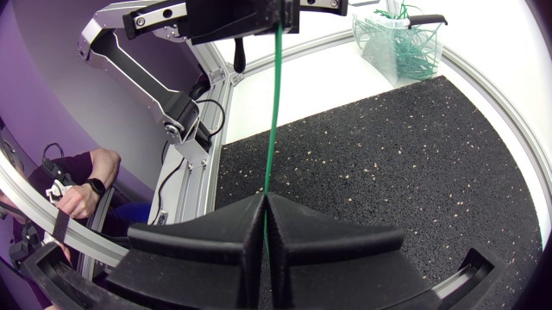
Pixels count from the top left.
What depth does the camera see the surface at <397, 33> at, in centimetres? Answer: The surface at <397, 33> sits about 26.3 cm away.
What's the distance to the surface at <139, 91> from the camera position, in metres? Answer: Looks like 0.305 m.
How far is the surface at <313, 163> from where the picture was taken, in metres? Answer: It's roughly 0.328 m from the lens.
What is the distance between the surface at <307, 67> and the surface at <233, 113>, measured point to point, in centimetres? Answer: About 27.2 cm, straight-line.
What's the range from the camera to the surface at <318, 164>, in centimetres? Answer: I'd estimate 32.2 cm.
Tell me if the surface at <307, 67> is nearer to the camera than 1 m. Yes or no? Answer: Yes
